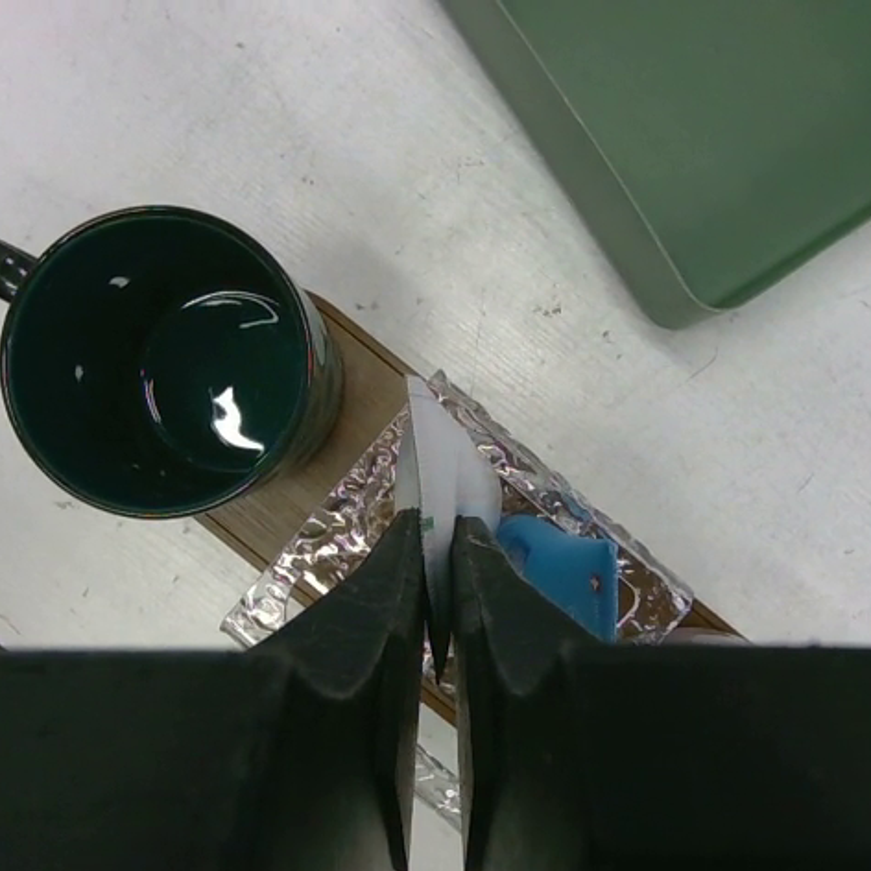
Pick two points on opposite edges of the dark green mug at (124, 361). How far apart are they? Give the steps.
Physical span ≈ 9.0 cm
Edges: (6, 400), (309, 301)
Span in the image = √((309 − 6)² + (400 − 301)²) = 319 px
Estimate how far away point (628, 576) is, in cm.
20.8
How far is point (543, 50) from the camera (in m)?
0.316
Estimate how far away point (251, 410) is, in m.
0.287
